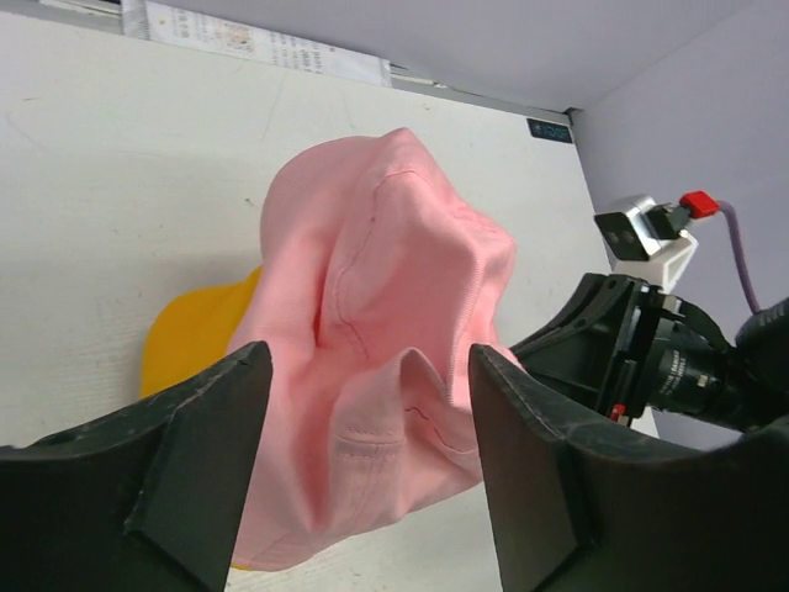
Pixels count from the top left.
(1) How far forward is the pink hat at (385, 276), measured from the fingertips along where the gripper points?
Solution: Around 4.8cm to go.
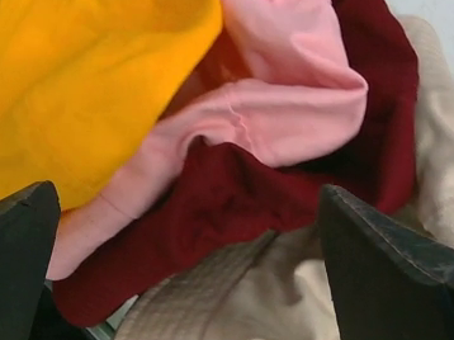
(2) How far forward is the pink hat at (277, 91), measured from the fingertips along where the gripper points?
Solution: Around 8.0cm to go.
